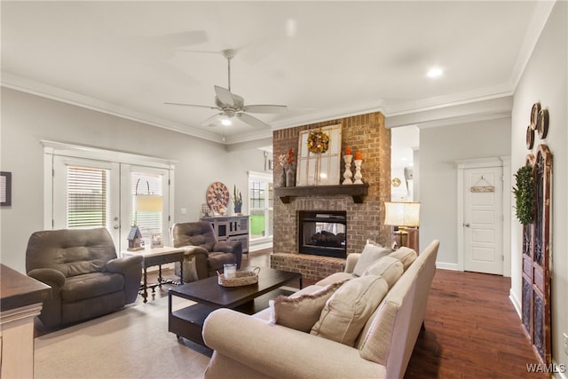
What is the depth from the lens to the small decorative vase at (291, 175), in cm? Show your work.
Edges: (290, 166), (291, 186)
Physical size across the line of sight: about 35.4 cm
Size in pixels = sqrt((291 - 290)^2 + (186 - 166)^2) = 20 px
Focal length: about 290 px
Depth = focal length * physical size / size in pixels = 290 * 35.4 / 20 = 513.3 cm
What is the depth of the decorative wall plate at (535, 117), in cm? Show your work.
Edges: (538, 102), (532, 129)
Physical size across the line of sight: about 24.8 cm
Size in pixels = sqrt((538 - 532)^2 + (129 - 102)^2) = 28 px
Depth = focal length * physical size / size in pixels = 290 * 24.8 / 28 = 256.9 cm
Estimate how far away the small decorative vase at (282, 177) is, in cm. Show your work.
Edges: (282, 167), (282, 187)
Physical size across the line of sight: about 36.4 cm
Size in pixels = 187 - 167 = 20 px
Depth = focal length * physical size / size in pixels = 290 * 36.4 / 20 = 527.8 cm
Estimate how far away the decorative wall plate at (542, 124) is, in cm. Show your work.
Edges: (543, 108), (542, 139)
Physical size across the line of sight: about 24.9 cm
Size in pixels = sqrt((543 - 542)^2 + (139 - 108)^2) = 31 px
Depth = focal length * physical size / size in pixels = 290 * 24.9 / 31 = 232.9 cm
